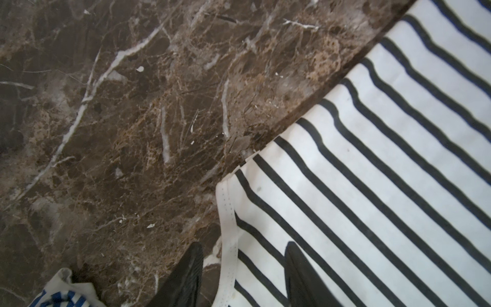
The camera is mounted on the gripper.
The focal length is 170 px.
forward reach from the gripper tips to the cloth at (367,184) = 3.0 cm
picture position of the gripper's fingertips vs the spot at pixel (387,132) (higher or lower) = Lower
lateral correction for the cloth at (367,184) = Right by 8.2 cm
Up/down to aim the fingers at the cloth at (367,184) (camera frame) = Up
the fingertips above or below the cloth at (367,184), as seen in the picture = Below
